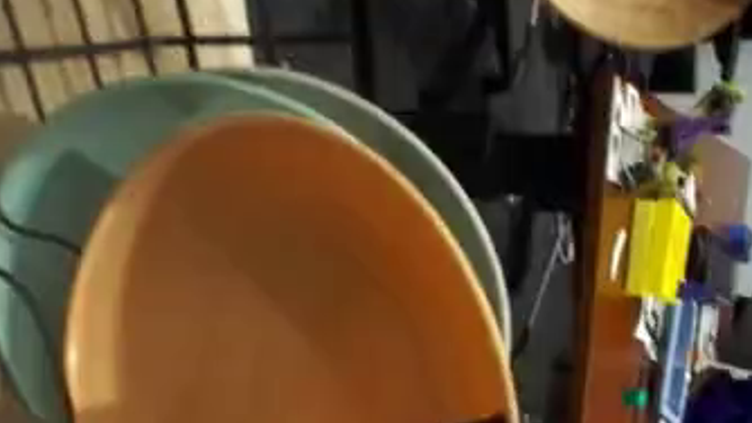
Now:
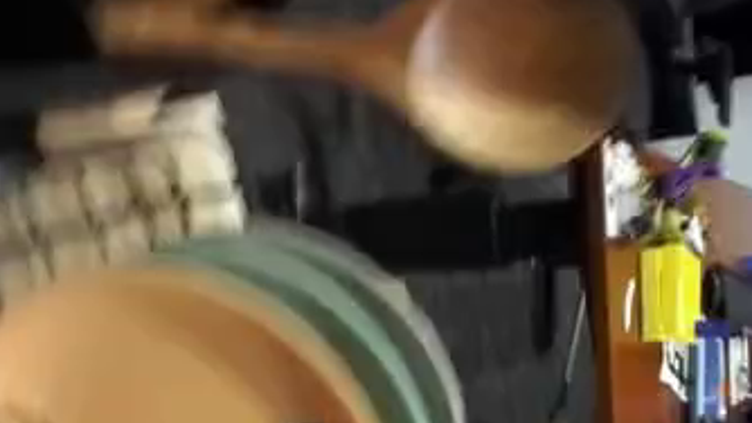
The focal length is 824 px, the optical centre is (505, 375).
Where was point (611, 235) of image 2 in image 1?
[610, 178]
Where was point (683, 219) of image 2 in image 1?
[680, 175]
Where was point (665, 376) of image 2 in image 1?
[640, 333]
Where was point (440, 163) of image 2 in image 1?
[432, 83]
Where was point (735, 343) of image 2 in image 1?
[707, 309]
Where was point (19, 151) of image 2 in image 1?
out of view
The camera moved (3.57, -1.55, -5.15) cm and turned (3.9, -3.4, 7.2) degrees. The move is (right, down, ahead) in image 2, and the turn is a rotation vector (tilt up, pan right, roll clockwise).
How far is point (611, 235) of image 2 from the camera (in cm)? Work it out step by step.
Match in image 1: (610, 178)
Lens distortion: small
Without the rotation = (610, 178) rotated by (-3.9, 3.4, -7.2) degrees = (636, 220)
Disparity in x = 636 - 611 = 25 px
Pixels from centre = 636 - 505 = 131 px
Depth = (focal length · move right - pixels from centre · move ahead) / disparity = (824 · 3.57 - 131 · (-5.15)) / 25 = (2941.68 - (-674.65)) / 25 = 3616.33 / 25 = 144.7 cm
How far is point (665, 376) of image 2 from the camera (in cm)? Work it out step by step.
Match in image 1: (640, 333)
Lens distortion: small
Without the rotation = (640, 333) rotated by (-3.9, 3.4, -7.2) degrees = (687, 369)
Disparity in x = 687 - 665 = 22 px
Pixels from centre = 687 - 505 = 182 px
Depth = (focal length · move right - pixels from centre · move ahead) / disparity = (824 · 3.57 - 182 · (-5.15)) / 22 = (2941.68 - (-937.3)) / 22 = 3878.98 / 22 = 176.3 cm
